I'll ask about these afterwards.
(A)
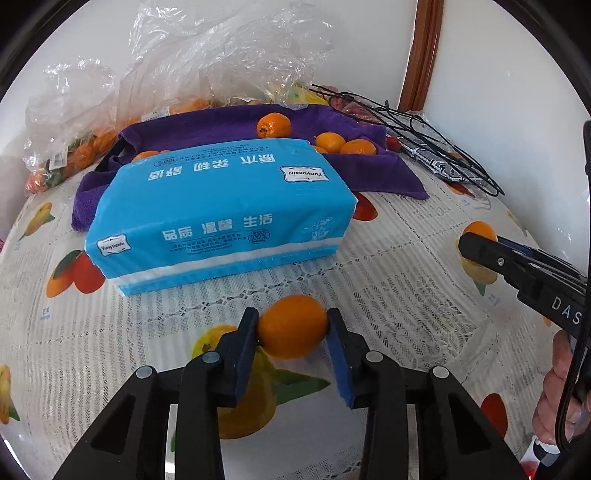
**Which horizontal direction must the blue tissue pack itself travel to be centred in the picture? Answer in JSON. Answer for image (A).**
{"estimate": "right"}

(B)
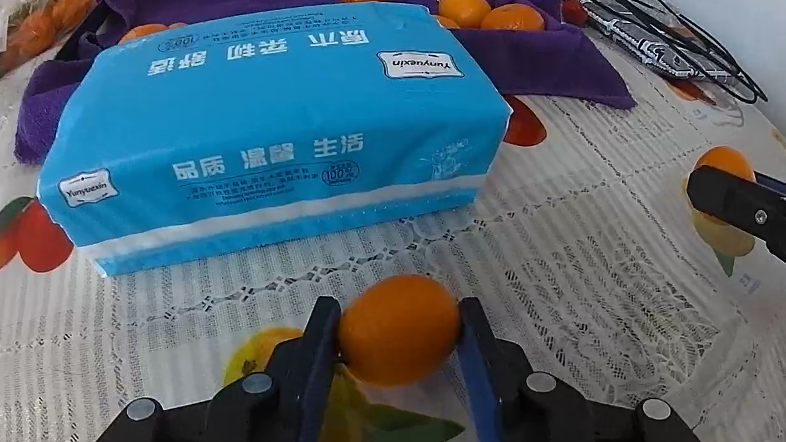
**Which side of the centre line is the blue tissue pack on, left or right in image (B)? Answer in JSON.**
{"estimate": "left"}

